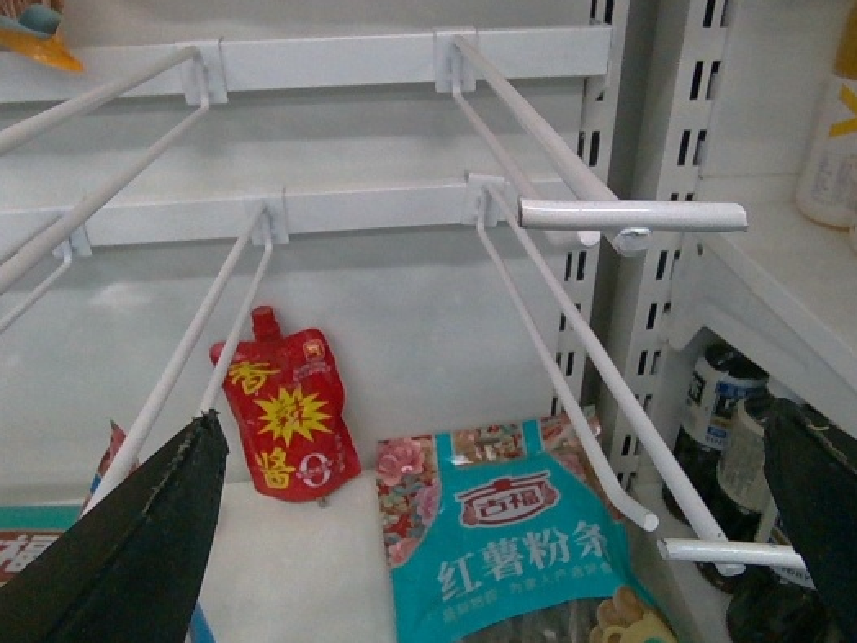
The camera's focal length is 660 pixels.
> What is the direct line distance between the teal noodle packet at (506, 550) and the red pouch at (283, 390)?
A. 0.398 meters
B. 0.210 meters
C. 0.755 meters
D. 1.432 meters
B
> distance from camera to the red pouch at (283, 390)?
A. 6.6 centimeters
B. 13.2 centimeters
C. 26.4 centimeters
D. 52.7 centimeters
D
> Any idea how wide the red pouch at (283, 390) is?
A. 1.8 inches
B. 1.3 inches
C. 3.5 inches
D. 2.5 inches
C
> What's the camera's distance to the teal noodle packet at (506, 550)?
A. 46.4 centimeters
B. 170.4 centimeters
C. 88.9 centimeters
A
